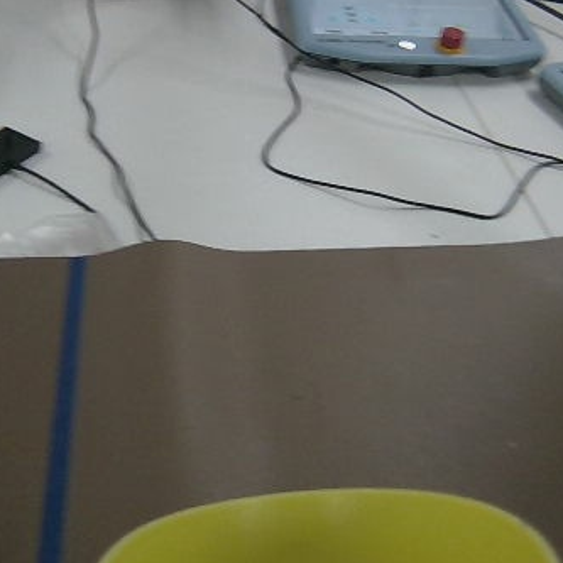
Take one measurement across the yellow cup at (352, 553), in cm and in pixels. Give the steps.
Physical size ≈ 8.2 cm
Endpoints: (107, 553), (553, 553)
Size in the image = 553 - 107 = 446 px
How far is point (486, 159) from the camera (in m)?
0.745
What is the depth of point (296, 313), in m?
0.454
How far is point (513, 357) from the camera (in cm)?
43.8
